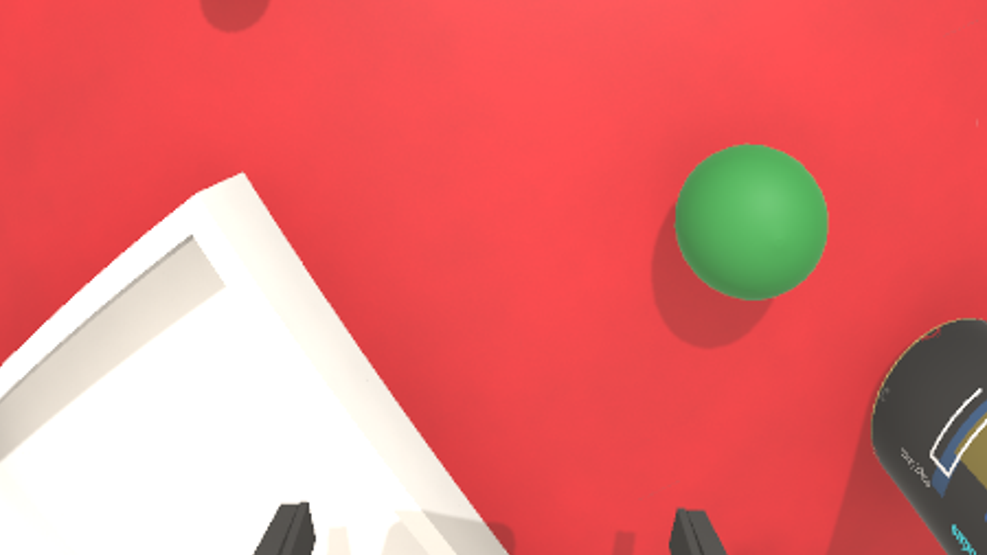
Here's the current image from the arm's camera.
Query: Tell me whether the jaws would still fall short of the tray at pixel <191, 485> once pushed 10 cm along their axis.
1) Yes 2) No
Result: 2)
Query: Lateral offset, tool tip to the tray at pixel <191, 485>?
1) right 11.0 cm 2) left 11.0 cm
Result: 2)
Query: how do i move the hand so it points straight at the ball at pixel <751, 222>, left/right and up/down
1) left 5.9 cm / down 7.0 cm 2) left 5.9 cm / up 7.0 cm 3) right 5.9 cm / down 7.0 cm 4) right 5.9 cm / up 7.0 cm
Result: 4)
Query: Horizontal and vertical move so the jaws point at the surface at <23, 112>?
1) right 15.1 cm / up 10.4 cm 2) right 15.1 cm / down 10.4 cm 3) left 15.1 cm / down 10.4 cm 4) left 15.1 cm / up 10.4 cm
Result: 4)
